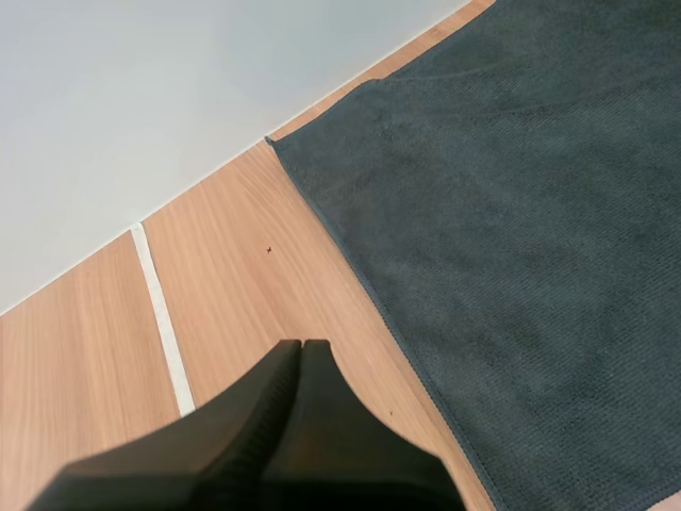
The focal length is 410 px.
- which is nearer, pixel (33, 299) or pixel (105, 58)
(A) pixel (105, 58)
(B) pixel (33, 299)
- (A)
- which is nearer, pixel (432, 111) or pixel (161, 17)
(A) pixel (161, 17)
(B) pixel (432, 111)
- (A)
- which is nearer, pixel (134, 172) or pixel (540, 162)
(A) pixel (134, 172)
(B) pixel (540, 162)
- (B)
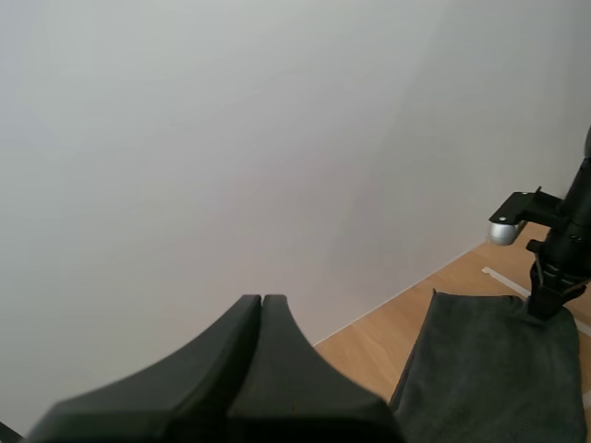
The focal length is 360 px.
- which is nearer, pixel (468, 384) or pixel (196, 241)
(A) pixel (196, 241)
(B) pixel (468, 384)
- (B)
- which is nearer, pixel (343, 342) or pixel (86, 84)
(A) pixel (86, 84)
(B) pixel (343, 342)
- (A)
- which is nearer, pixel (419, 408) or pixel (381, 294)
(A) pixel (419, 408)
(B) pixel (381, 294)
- (A)
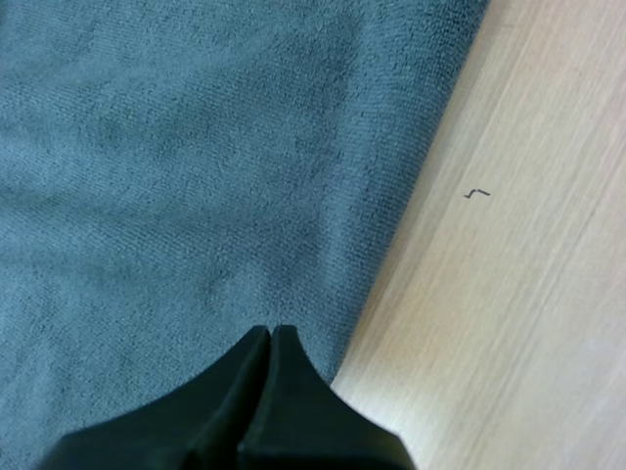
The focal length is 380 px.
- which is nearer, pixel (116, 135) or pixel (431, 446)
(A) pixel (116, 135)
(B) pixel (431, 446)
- (B)
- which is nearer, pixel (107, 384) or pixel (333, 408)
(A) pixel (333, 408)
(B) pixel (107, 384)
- (A)
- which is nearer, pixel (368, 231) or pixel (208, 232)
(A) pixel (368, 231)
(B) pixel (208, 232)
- (A)
